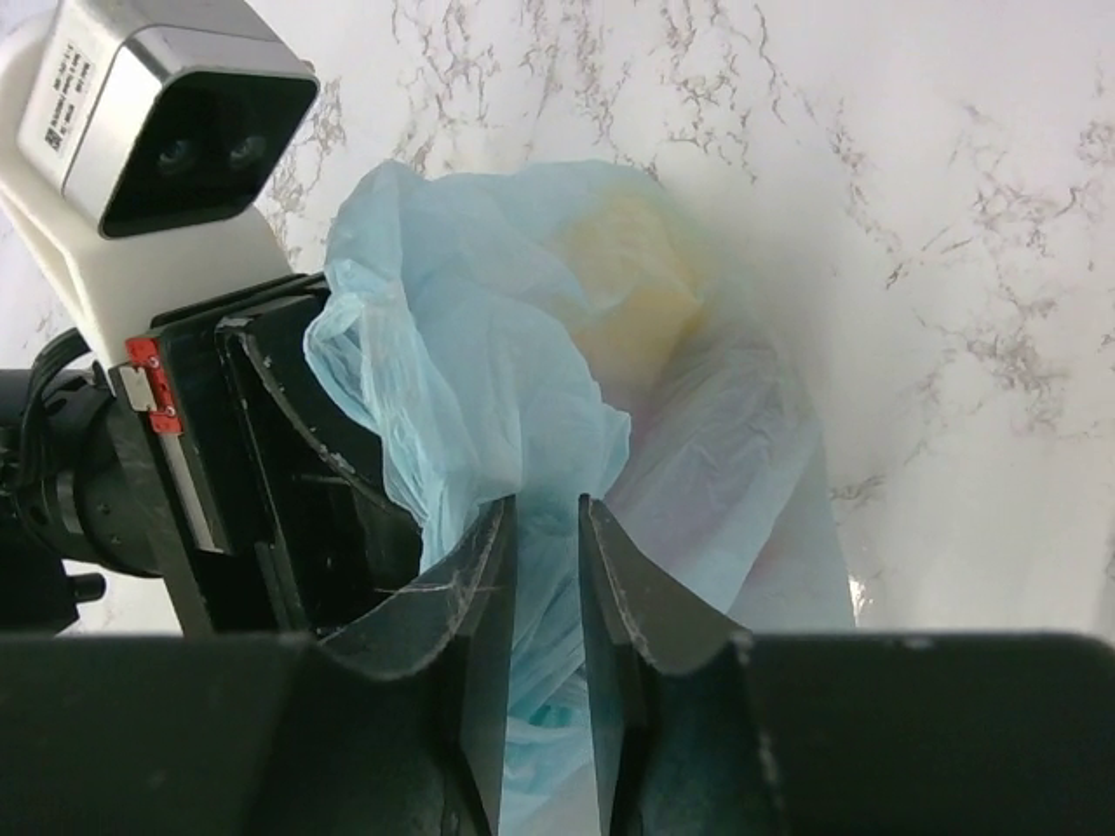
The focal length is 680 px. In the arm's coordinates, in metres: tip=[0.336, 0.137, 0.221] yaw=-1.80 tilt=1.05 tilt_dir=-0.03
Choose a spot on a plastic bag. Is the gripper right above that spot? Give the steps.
Plastic bag: at (520, 408)
Spot straight below the gripper: (551, 514)
Error right in the image: about -0.005 m
Error up in the image: about 0.023 m
Image right, in the arm's axes = (cos(yaw), sin(yaw)) = (cos(-1.80), sin(-1.80)) = (-0.227, -0.974)
Image up, in the arm's axes = (-sin(yaw), cos(yaw)) = (0.974, -0.227)
Move = error right * image right + error up * image up = -0.005 * (-0.227, -0.974) + 0.023 * (0.974, -0.227) = (0.024, 0.000) m
Target = tip + move = (0.336, 0.137) + (0.024, 0.000) = (0.360, 0.137) m
Distance to move = sqrt(0.024^2 + 0.000^2) = 0.024 m
Lined up (within 0.02 m)? 0.024 >= 0.02, so no
